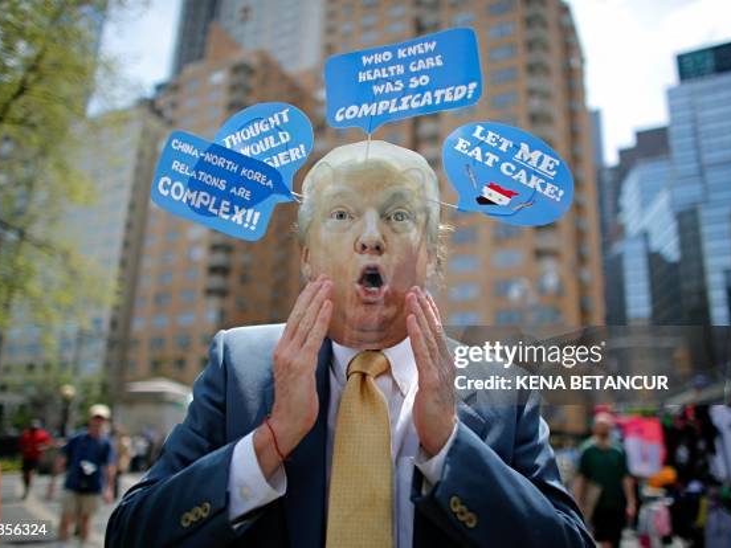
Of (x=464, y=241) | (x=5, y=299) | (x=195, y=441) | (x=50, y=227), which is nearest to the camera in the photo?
(x=195, y=441)

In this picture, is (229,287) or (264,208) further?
(229,287)

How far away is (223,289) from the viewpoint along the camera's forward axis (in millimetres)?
62375

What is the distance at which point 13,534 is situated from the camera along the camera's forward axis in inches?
110

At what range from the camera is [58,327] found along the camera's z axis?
10.1m

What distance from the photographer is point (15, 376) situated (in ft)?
192

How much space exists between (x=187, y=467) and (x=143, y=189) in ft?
271

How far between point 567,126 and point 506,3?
12.2m

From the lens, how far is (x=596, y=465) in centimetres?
656

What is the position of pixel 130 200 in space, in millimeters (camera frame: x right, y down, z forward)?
(-31652, -9894, 76689)

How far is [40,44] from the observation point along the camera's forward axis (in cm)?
655

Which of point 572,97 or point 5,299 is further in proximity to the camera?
point 572,97

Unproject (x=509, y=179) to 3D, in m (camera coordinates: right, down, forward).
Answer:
(0.41, -0.27, 1.61)

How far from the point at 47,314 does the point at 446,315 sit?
8799mm

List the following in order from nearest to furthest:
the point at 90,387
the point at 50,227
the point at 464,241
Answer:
the point at 50,227, the point at 464,241, the point at 90,387

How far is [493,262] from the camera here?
4806 centimetres

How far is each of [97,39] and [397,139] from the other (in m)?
44.0

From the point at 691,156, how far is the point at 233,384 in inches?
3047

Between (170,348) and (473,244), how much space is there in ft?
120

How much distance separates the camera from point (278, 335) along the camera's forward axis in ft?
5.37

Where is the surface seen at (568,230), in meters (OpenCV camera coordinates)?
(17.07, -3.61, 47.81)

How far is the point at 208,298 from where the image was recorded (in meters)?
62.7

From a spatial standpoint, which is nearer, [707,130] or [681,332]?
[681,332]
